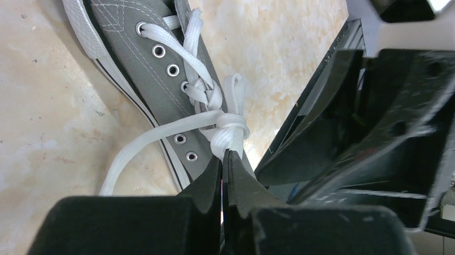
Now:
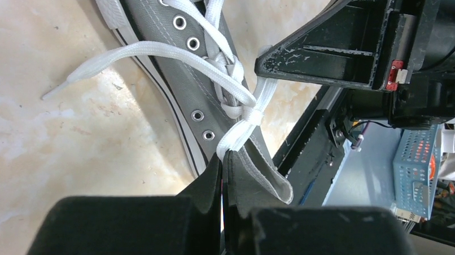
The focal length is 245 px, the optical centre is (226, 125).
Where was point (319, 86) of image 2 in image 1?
[300, 93]
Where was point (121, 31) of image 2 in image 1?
[101, 61]
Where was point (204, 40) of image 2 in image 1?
[183, 66]
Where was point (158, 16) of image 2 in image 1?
[137, 47]
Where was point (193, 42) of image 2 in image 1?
[173, 68]
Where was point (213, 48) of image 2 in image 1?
[192, 74]
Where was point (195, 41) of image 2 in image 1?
[175, 68]
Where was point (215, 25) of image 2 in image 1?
[193, 53]
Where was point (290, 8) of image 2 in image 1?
[268, 21]
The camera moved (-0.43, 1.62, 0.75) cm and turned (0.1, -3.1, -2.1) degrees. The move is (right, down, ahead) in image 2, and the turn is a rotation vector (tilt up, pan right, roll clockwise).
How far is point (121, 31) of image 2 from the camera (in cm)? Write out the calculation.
Match in image 1: (101, 61)
Lens distortion: small
With the camera's turn undone = (101, 61) rotated by (-0.1, 3.1, 2.1) degrees = (120, 59)
Parallax in y = 59 − 31 = 28 px
Pixels from centre = 59 − 125 = -66 px
Depth = (focal length × move down − pixels from centre × move ahead) / parallax = (245 × 1.62 − (-66) × 0.75) / 28 = (396.9 − (-49.5)) / 28 = 446.4 / 28 = 15.9 cm
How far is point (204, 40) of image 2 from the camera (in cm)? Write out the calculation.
Match in image 1: (183, 66)
Lens distortion: small
With the camera's turn undone = (183, 66) rotated by (-0.1, 3.1, 2.1) degrees = (199, 66)
Parallax in y = 66 − 40 = 26 px
Pixels from centre = 66 − 125 = -59 px
Depth = (focal length × move down − pixels from centre × move ahead) / parallax = (245 × 1.62 − (-59) × 0.75) / 26 = (396.9 − (-44.25)) / 26 = 441.15 / 26 = 17.0 cm
